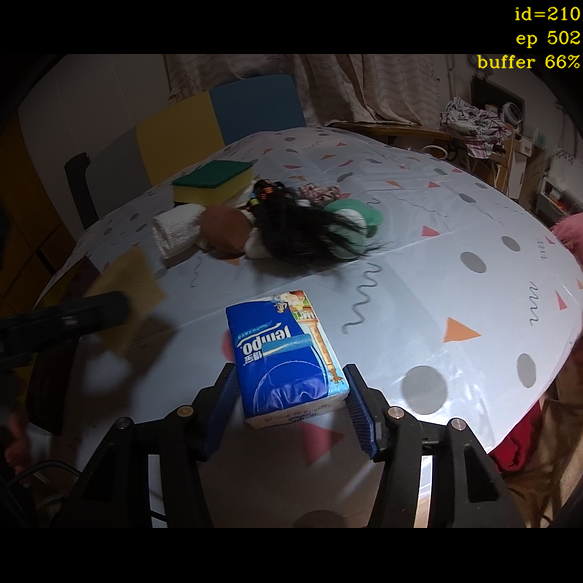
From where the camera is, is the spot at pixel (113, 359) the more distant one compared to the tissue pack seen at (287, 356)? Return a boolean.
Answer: true
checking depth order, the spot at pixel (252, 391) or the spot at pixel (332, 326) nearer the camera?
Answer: the spot at pixel (252, 391)
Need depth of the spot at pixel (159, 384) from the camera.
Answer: 5.6 inches
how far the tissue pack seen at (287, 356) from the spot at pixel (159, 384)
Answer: 4.3 inches
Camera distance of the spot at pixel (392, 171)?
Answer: 12.2 inches
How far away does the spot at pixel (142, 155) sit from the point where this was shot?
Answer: 26.2 inches
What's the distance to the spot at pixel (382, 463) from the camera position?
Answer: 3.5 inches
